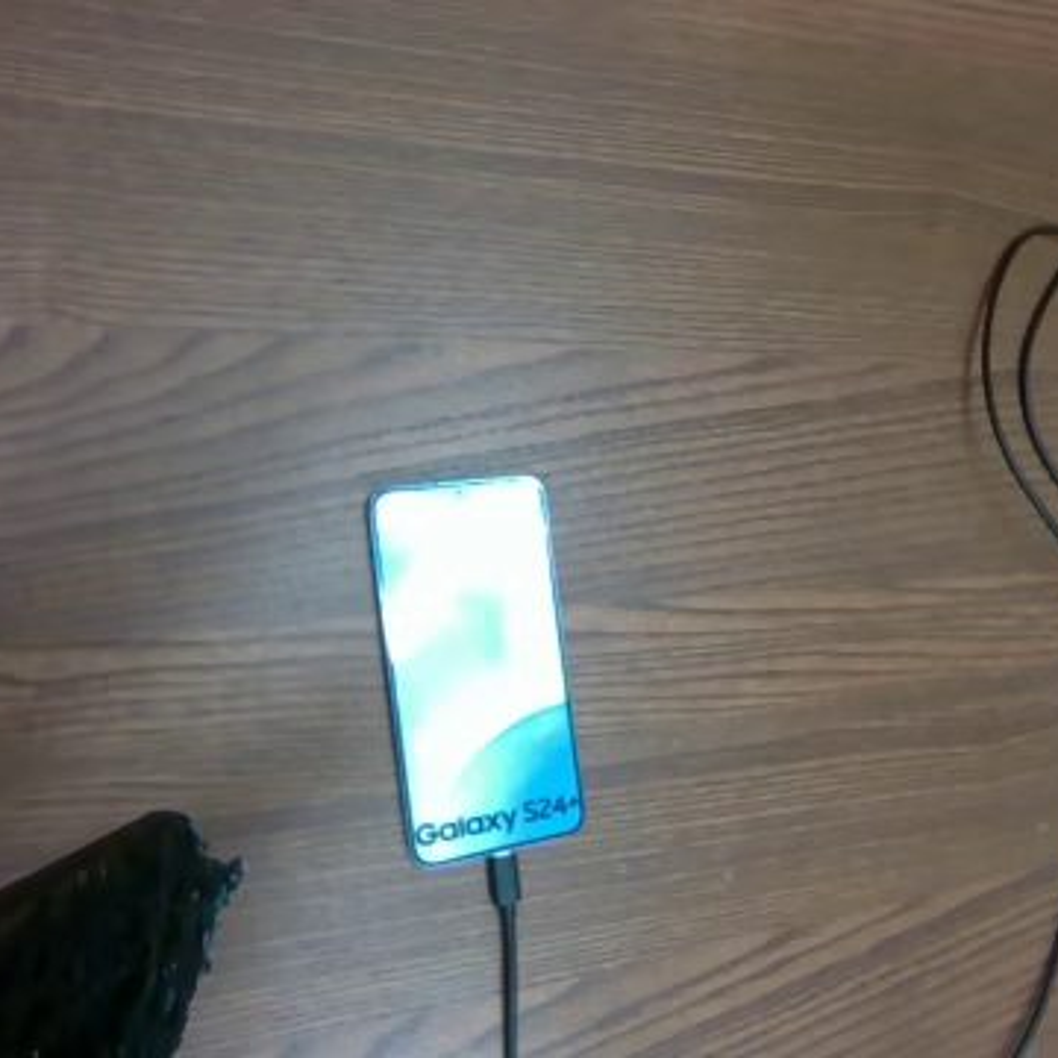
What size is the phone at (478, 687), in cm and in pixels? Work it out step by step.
Actual span ≈ 15.7 cm
Edge pixels: (454, 483), (498, 850)
Span in the image = √((498 − 454)² + (850 − 483)²) = 370 px
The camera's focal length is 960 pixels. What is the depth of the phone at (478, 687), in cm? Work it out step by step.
Depth = focal length × actual span / span in the image = 960 × 15.7 / 370 = 40.7 cm
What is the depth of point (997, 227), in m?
0.56
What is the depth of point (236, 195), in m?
0.39
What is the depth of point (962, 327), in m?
0.54
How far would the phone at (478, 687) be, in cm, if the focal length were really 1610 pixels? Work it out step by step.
Depth = focal length × actual span / span in the image = 1610 × 15.7 / 370 = 68.3 cm
